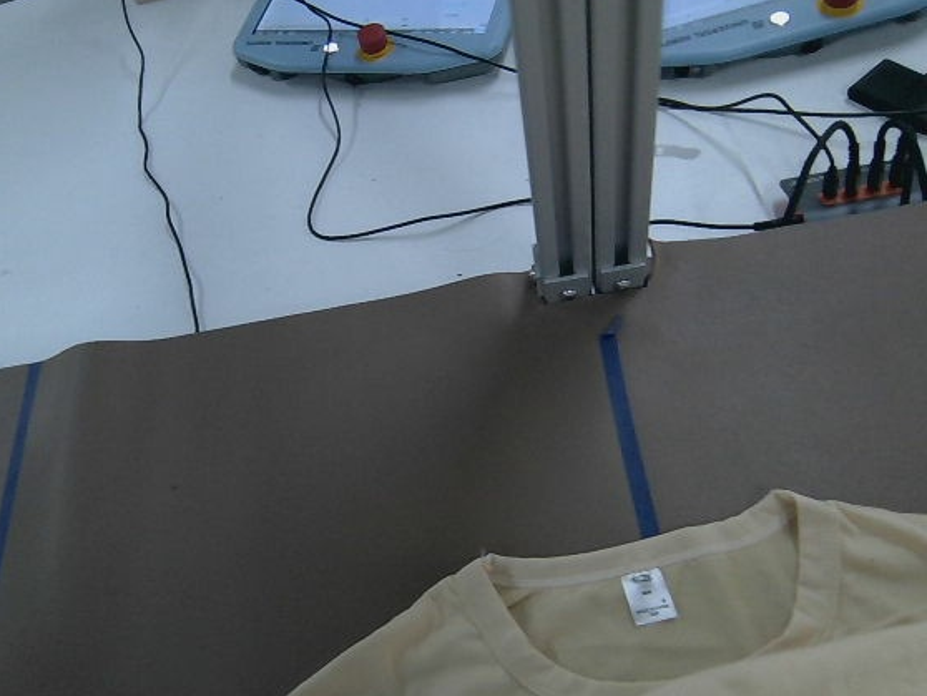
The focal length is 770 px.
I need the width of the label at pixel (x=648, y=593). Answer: Just about 2.1cm.
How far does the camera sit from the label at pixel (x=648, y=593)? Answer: About 38.7cm from the camera.
